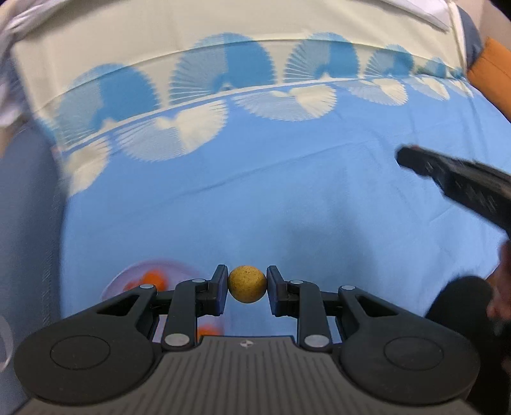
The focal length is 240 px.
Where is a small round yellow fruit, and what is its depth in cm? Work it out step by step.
Position in the image: (247, 281)
Edges: (247, 265), (247, 303)
Size in the image = 303 - 265 = 38 px
Physical size: about 2.2 cm
Distance = focal length * physical size / size in the image = 240 * 2.2 / 38 = 13.9 cm
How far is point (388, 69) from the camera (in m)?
0.616
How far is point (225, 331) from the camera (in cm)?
26.1
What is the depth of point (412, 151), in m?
0.160
